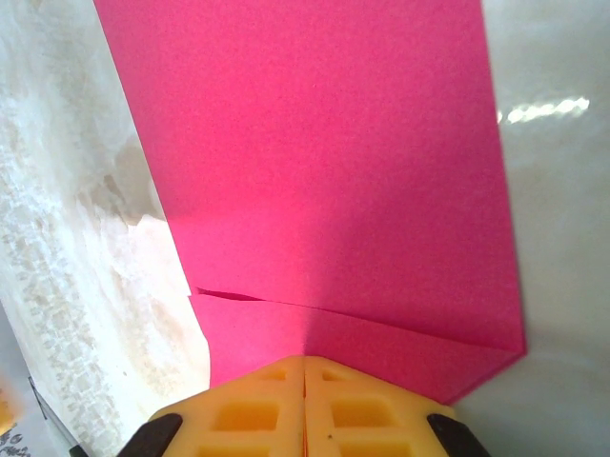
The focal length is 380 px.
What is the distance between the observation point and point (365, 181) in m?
0.064

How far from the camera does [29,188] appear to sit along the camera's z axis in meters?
0.218

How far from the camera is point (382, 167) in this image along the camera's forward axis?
0.201 ft

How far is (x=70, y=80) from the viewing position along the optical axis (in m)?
0.135

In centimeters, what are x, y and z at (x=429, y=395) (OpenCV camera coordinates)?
(2.3, 3.0, 6.9)

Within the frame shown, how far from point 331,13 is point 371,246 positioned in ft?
0.128

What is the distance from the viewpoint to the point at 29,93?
169mm

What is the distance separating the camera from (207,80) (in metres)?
0.084

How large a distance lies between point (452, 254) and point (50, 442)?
0.724 meters

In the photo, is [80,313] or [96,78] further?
[80,313]

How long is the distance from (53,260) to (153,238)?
0.149 m

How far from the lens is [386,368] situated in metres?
0.074

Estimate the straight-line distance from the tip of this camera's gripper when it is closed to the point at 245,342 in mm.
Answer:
22

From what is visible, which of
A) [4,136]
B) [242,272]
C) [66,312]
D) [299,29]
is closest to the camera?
[299,29]

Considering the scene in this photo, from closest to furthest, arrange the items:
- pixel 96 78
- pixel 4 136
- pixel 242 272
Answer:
pixel 242 272 < pixel 96 78 < pixel 4 136

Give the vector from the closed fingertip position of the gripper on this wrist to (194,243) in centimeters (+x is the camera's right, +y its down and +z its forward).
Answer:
(-3.3, -3.2, 1.6)

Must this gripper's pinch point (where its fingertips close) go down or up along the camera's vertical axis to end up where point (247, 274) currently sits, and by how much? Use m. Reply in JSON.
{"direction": "up", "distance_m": 0.025}

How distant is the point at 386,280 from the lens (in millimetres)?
68

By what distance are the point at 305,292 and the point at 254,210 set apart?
0.022 m

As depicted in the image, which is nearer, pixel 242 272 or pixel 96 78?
pixel 242 272

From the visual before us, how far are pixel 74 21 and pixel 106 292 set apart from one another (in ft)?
0.389

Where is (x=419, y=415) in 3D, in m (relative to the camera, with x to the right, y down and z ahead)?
(0.019, 0.031, 0.063)

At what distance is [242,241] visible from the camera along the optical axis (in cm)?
9.3

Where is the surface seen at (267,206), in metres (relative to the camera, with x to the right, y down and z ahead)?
(-0.008, -0.006, 0.083)

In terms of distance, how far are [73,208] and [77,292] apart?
6.7 centimetres

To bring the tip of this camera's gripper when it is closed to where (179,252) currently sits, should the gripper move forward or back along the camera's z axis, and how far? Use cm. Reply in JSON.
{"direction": "forward", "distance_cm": 2.4}
